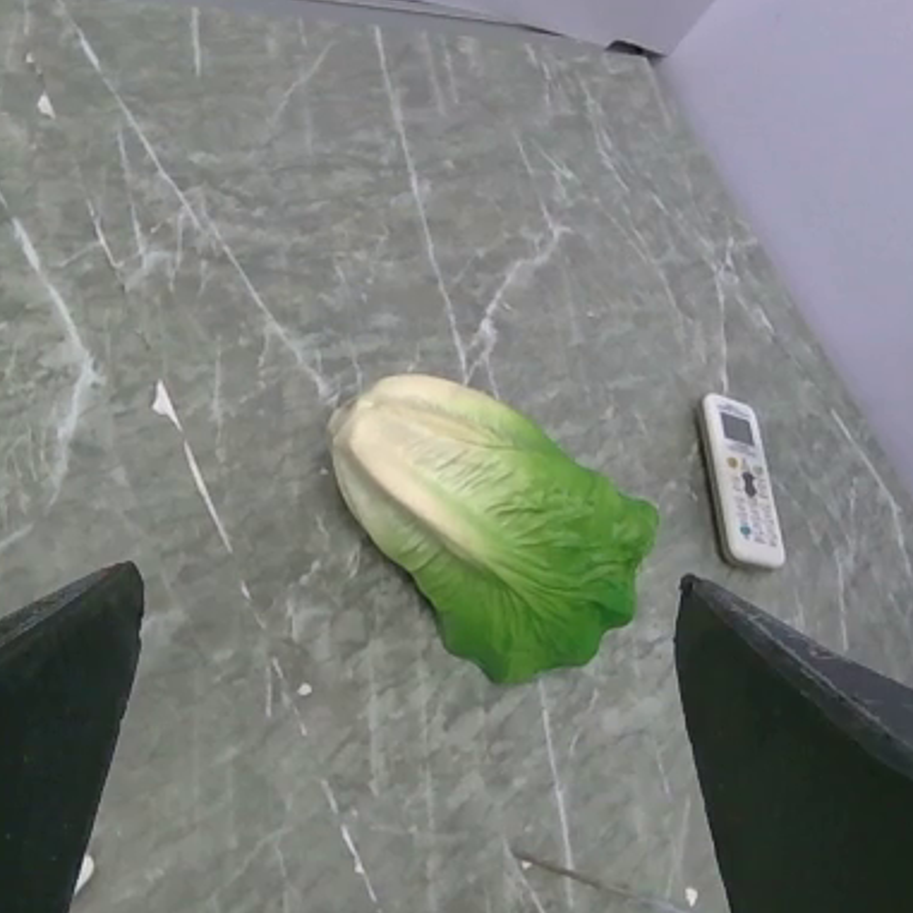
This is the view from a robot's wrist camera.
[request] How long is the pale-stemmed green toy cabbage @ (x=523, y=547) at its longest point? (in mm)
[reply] 180
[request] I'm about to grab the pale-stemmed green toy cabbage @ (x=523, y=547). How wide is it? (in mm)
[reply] 103
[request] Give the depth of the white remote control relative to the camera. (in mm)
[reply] 673
